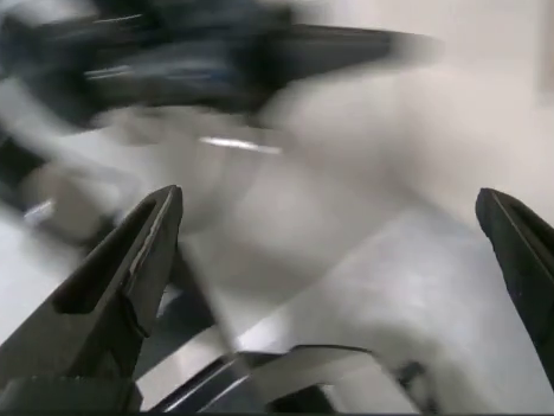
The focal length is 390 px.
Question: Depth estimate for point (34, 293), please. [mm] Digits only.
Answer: 745

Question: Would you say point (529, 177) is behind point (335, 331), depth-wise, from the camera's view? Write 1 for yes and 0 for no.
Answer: 0

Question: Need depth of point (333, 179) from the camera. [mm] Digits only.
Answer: 848

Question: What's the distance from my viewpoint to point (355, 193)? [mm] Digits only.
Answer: 901

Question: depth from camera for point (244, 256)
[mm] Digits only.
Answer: 932

